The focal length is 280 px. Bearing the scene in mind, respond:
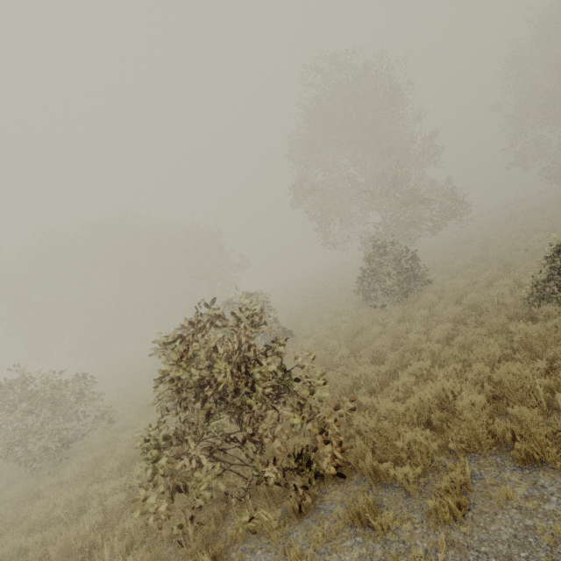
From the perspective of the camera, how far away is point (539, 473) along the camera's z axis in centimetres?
381

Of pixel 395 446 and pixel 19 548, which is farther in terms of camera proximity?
pixel 19 548

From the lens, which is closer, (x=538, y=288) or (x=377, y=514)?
(x=377, y=514)

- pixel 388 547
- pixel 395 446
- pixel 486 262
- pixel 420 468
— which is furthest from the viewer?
pixel 486 262

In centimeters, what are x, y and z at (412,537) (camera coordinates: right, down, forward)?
(170, 332, 362)

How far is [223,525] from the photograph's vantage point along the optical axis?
4941 mm

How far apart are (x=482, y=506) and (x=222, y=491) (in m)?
4.39

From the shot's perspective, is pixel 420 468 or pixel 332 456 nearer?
pixel 420 468

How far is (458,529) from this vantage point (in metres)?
3.52

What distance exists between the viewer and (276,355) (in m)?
6.08

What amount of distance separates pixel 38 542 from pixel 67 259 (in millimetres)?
33080

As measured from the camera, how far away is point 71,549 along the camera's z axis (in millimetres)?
5215

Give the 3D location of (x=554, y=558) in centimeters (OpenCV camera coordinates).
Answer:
(287, 291, 294)

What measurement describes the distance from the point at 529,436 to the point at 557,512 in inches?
35.2

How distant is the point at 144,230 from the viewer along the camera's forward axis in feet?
112

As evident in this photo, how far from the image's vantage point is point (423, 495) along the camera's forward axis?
4.11 metres

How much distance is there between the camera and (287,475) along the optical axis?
5727mm

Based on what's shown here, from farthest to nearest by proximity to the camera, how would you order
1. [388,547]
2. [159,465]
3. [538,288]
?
[538,288] → [159,465] → [388,547]

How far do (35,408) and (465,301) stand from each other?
1600cm

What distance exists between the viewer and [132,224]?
34.3 m
